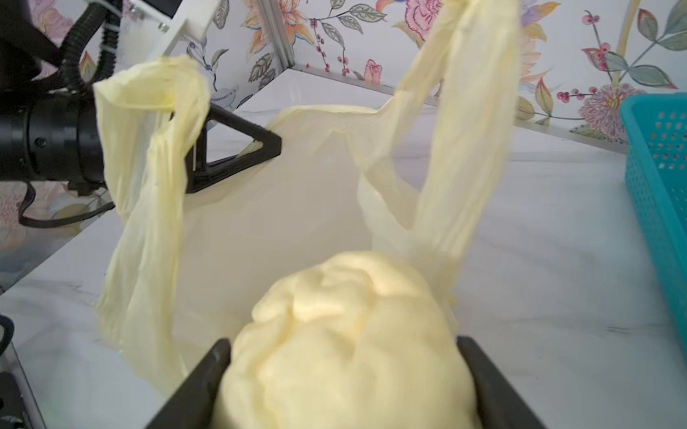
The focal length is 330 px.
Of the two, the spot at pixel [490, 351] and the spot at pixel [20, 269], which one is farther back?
spot at pixel [20, 269]

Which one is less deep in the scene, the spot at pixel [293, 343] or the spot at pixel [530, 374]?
spot at pixel [293, 343]

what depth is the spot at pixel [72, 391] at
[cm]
44.3

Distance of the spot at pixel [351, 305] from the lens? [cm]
8.8

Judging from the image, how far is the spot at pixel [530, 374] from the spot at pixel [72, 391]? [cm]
53.9

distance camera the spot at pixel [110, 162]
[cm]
15.8

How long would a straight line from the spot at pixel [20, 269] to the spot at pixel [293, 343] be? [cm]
80.3

